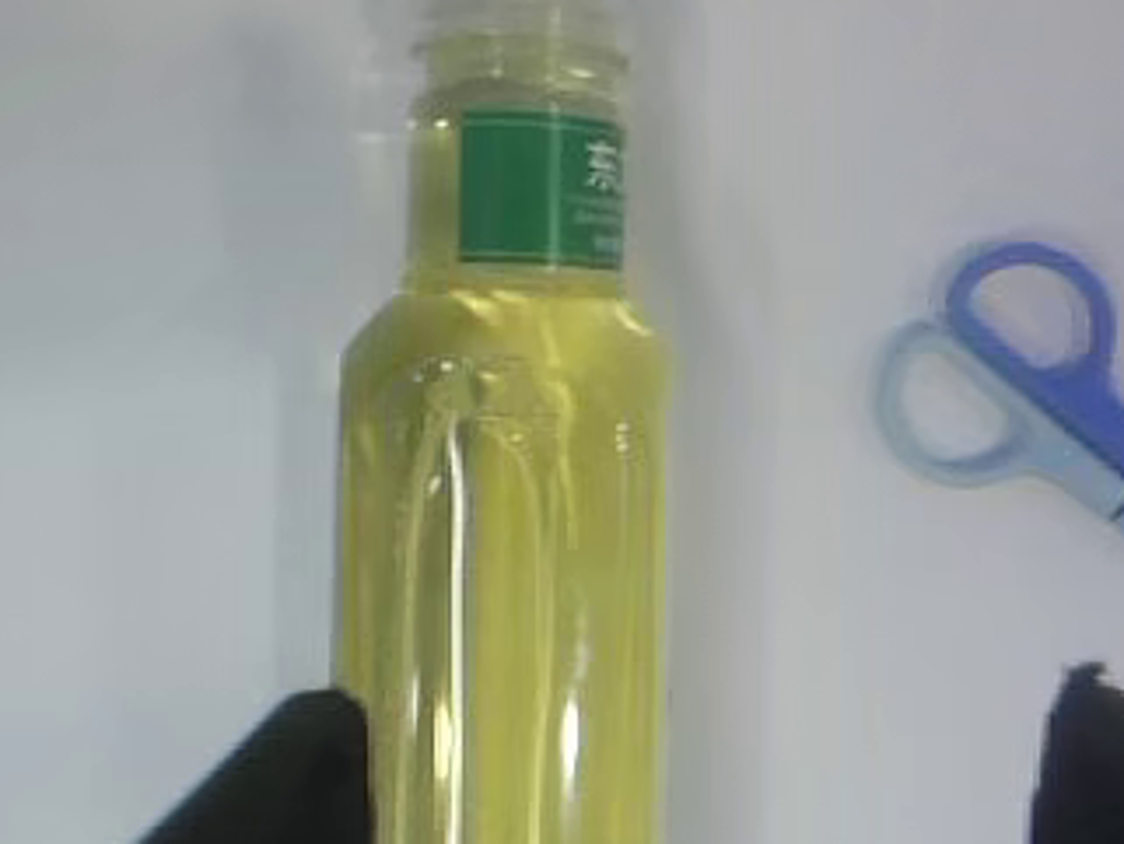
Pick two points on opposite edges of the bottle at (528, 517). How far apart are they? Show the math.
True span ~ 5.7 cm
Edges: (338, 516), (663, 519)
Apparent span = sqrt((663 - 338)**2 + (519 - 516)**2) = 325 px
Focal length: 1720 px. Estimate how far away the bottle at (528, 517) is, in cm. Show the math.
Depth = focal length * true span / apparent span = 1720 * 5.7 / 325 = 30.2 cm
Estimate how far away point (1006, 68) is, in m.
0.346
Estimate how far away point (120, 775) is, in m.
0.352
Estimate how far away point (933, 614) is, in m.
0.347
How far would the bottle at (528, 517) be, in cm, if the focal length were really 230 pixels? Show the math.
Depth = focal length * true span / apparent span = 230 * 5.7 / 325 = 4.0 cm
